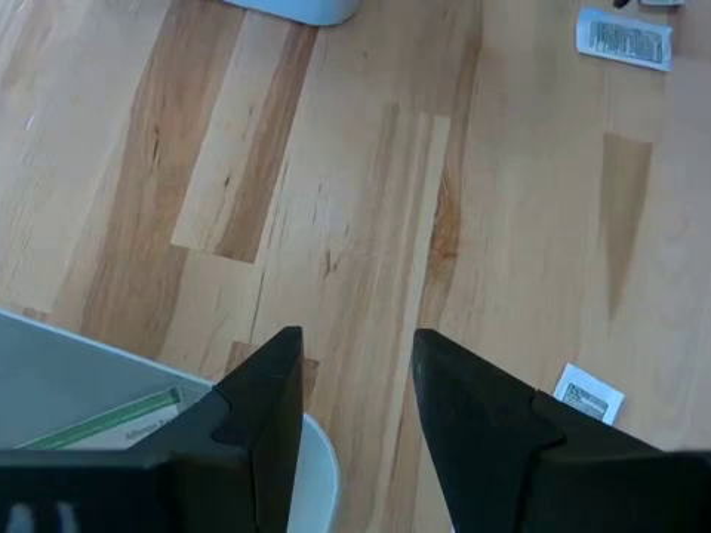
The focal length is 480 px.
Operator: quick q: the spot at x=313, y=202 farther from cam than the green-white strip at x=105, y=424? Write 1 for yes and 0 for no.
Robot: 1
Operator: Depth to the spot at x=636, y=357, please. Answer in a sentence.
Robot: In this image, the depth of the spot at x=636, y=357 is roughly 26.3 cm.
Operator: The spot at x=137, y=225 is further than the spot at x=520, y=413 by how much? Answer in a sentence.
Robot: The spot at x=137, y=225 sits deeper in the scene than the spot at x=520, y=413, by 16.7 cm.
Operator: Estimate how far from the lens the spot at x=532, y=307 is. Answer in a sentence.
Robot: In camera coordinates, the spot at x=532, y=307 has a depth of 26.1 cm.
